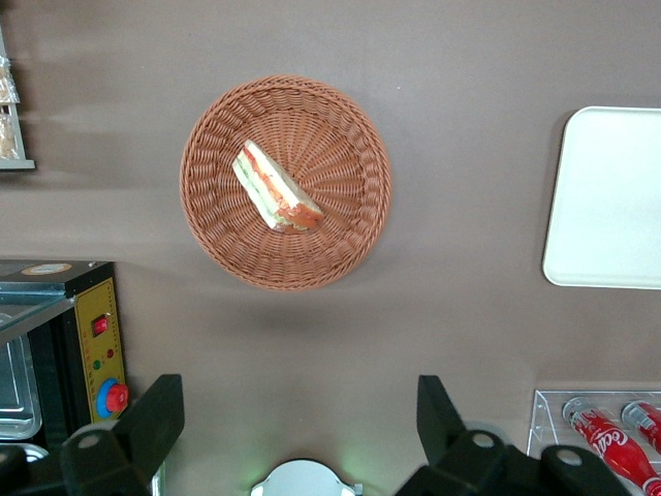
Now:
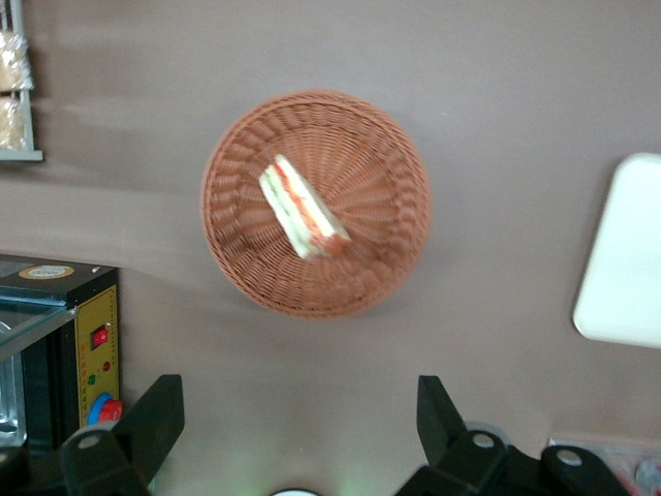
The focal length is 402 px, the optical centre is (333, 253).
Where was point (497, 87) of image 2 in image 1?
[444, 57]
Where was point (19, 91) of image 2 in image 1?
[6, 105]
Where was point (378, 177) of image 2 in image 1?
[342, 152]
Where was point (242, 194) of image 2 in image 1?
[219, 181]
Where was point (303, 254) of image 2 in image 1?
[273, 225]
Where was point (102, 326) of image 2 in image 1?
[102, 315]
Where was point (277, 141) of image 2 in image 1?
[245, 128]
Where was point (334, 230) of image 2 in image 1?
[299, 201]
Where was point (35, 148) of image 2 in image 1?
[27, 157]
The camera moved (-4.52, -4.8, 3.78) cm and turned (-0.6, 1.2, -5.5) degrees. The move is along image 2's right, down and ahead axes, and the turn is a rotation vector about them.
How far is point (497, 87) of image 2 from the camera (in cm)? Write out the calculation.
Match in image 1: (444, 57)
Lens distortion: small
With the camera's turn undone = (444, 57) rotated by (0.6, -1.2, 5.5) degrees = (454, 64)
Shift in x = 454 - 497 = -43 px
Pixels from centre = 454 - 333 = 121 px
Depth = (focal length * move right - pixels from centre * move ahead) / shift = (402 * (-4.52) - 121 * 3.78) / (-43) = (-1817.04 - 457.38) / (-43) = -2274.42 / (-43) = 52.9 cm
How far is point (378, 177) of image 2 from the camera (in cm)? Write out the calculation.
Match in image 1: (342, 152)
Lens distortion: small
With the camera's turn undone = (342, 152) rotated by (0.6, -1.2, 5.5) degrees = (343, 148)
Shift in x = 343 - 378 = -35 px
Pixels from centre = 343 - 333 = 10 px
Depth = (focal length * move right - pixels from centre * move ahead) / shift = (402 * (-4.52) - 10 * 3.78) / (-35) = (-1817.04 - 37.8) / (-35) = -1854.84 / (-35) = 53.0 cm
